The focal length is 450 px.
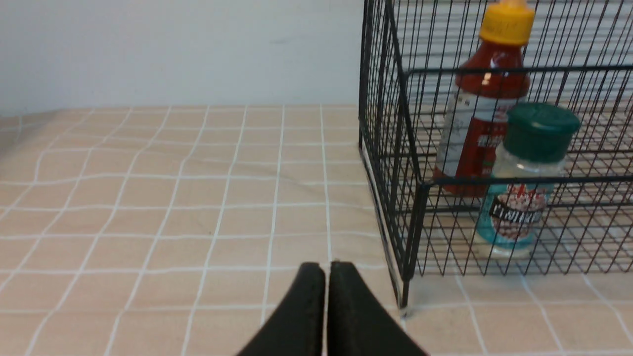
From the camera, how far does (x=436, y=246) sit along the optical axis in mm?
364

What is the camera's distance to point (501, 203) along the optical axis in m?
0.289

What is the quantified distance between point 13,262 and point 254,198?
19.6 centimetres

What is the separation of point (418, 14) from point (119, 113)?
39.0 centimetres

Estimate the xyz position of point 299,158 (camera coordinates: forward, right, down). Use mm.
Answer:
(483, -20, -27)

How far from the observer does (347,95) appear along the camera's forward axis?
1.952 ft

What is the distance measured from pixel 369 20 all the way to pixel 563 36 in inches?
11.41

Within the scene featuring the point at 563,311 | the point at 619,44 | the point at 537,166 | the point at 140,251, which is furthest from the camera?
the point at 619,44

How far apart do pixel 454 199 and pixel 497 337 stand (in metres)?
0.146

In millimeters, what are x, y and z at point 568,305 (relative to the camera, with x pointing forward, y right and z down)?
(314, 175, 86)

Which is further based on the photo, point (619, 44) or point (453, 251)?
point (619, 44)

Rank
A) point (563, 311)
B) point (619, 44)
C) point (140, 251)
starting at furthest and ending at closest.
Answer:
1. point (619, 44)
2. point (140, 251)
3. point (563, 311)

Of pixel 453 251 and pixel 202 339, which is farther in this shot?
pixel 453 251

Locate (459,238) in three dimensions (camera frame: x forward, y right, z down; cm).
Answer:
(37.3, 11.7, 4.6)

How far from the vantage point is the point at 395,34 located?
286 millimetres

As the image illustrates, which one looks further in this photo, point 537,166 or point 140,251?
point 140,251

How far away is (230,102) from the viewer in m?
0.594

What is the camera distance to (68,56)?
1.797 feet

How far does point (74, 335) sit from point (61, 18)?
396mm

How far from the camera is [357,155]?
0.488 m

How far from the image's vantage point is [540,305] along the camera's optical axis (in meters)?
0.314

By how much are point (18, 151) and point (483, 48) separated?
480 millimetres

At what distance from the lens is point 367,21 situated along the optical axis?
1.390ft
